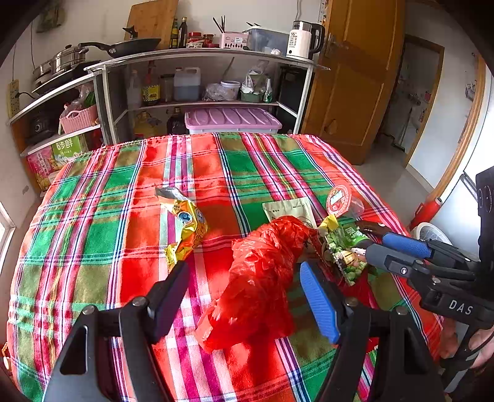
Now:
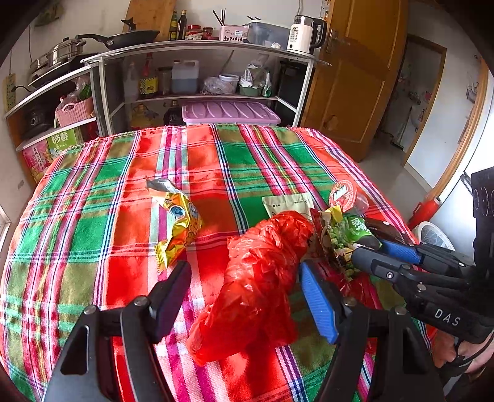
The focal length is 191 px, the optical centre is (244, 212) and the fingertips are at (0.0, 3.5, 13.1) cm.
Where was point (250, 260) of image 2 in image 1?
[252, 259]
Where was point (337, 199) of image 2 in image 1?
[333, 203]
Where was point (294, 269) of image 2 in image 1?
[291, 267]
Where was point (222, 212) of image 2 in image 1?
[226, 218]
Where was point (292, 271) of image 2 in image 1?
[290, 269]
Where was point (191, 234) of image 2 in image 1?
[199, 238]
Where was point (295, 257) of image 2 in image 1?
[292, 257]
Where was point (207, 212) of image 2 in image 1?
[212, 218]
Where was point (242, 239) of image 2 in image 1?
[245, 241]
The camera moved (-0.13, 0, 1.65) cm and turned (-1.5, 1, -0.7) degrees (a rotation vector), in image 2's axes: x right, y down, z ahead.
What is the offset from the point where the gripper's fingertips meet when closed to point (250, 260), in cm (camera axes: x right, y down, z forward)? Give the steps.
Same point in image 1: (252, 259)
Lens distortion: small
With the camera's turn undone = (252, 259) rotated by (1.5, -1, 0.7) degrees = (248, 254)
Parallax in y = 254 - 260 = -6 px, too small to triangulate
Depth ≈ 10.6 cm
Right of the camera = (x - centre x) × depth / focal length = (250 - 244) × 10.6 / 191 = 0.3 cm
Down from the camera = (y - centre y) × depth / focal length = (260 - 212) × 10.6 / 191 = 2.7 cm
Offset = (right, down, depth) - fingertips = (0.3, 2.7, 10.6) - (0.0, 3.5, 13.1) = (0.3, -0.8, -2.5) cm
If I closed now, would that point be between the fingertips? maybe
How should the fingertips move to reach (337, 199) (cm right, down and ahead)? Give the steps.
Same point in image 1: (333, 203)
Lens distortion: small
With the camera's turn undone = (333, 203) rotated by (1.5, -1, 0.7) degrees = (329, 199)
Parallax in x = 329 - 337 = -8 px, too small to triangulate
Depth ≈ 20.6 cm
Right of the camera ≈ 10.9 cm
Down from the camera ≈ -1.6 cm
Offset = (right, down, depth) - fingertips = (10.9, -1.6, 20.6) - (0.0, 3.5, 13.1) = (10.9, -5.1, 7.5) cm
If I closed now, would that point be between the fingertips? no
